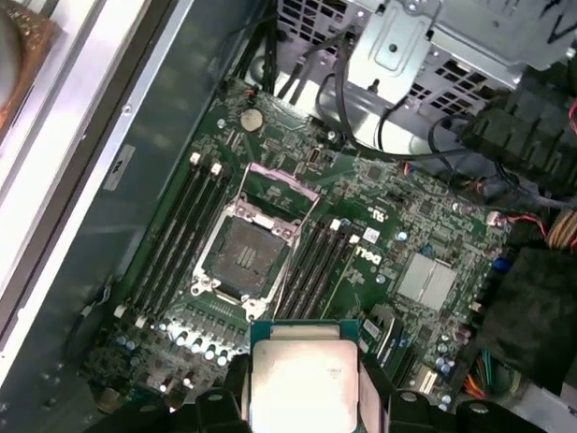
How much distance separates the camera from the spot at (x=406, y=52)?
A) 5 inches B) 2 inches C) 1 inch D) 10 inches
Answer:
D
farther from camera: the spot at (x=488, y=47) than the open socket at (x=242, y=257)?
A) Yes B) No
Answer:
B
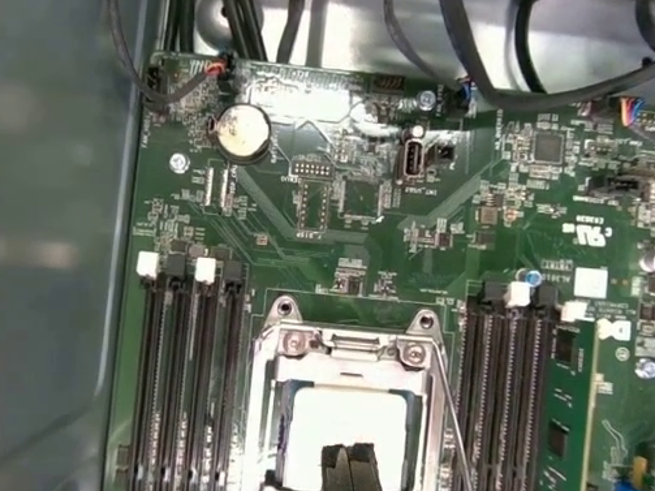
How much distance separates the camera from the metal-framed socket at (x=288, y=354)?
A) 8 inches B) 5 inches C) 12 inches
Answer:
A
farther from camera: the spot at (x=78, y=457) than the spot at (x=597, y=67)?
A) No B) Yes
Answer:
A
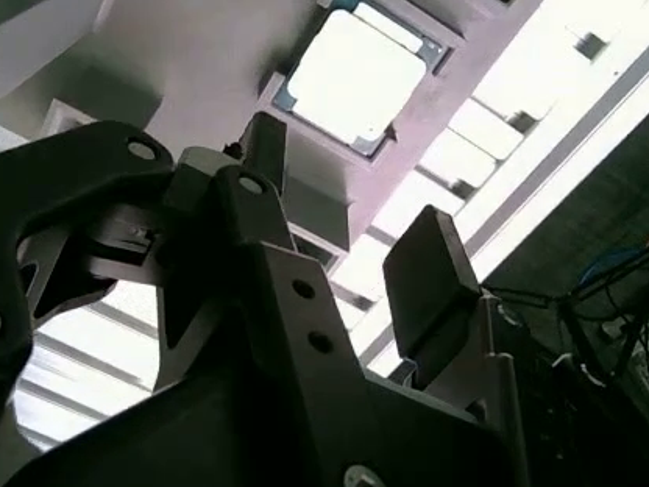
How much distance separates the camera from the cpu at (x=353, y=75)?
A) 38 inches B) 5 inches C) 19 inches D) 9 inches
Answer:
D
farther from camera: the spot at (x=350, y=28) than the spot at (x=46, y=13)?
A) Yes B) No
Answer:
A
